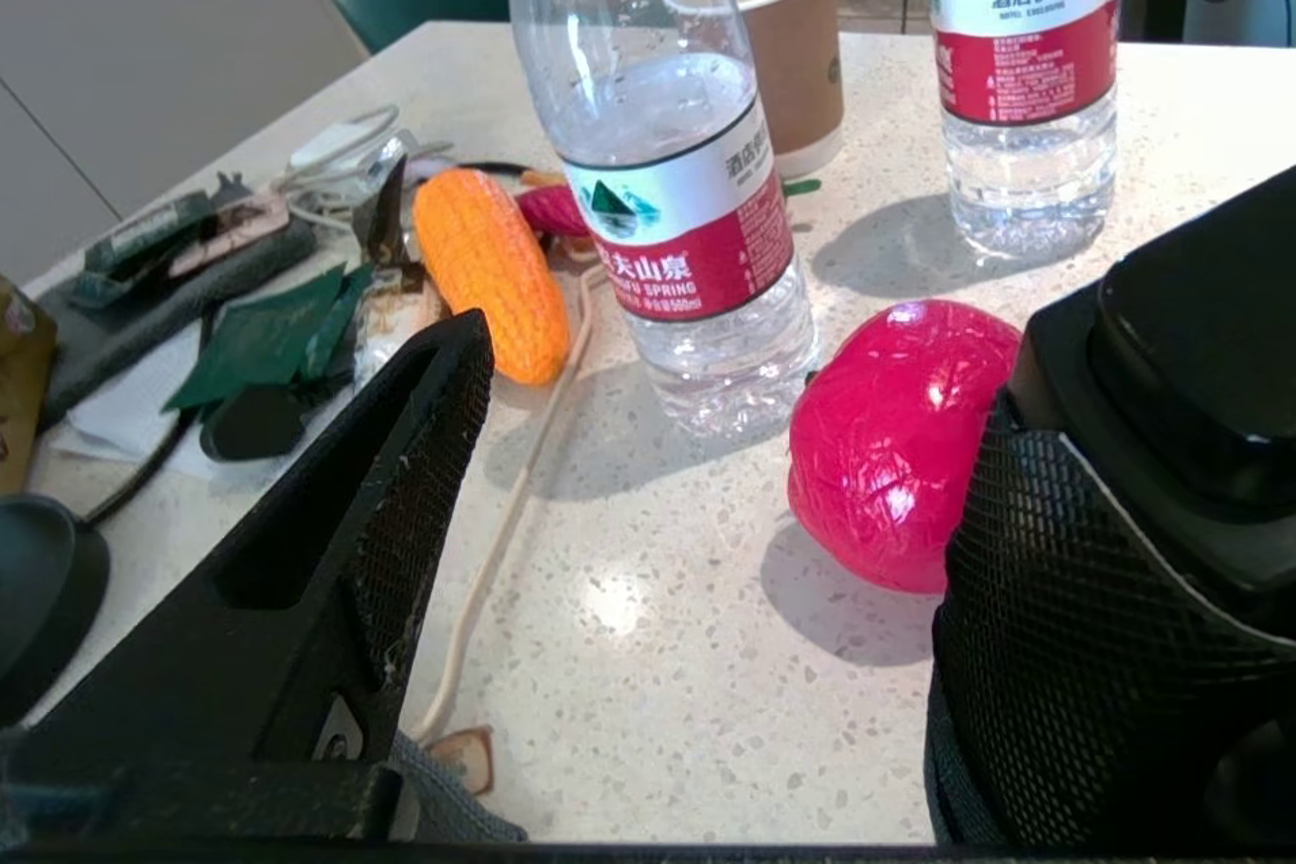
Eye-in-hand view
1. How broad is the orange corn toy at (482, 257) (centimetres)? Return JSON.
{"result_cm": 4.5}
